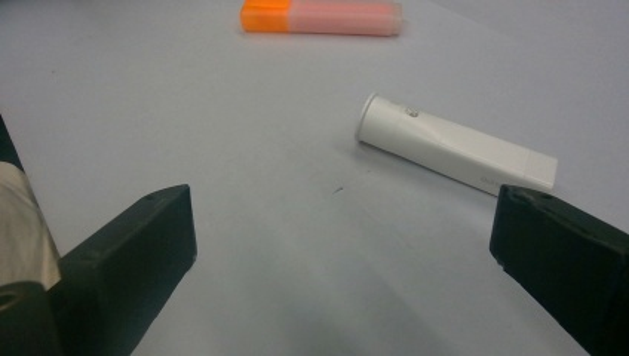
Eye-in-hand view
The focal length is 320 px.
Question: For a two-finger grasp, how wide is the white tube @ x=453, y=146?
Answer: My estimate is 2.5 centimeters.

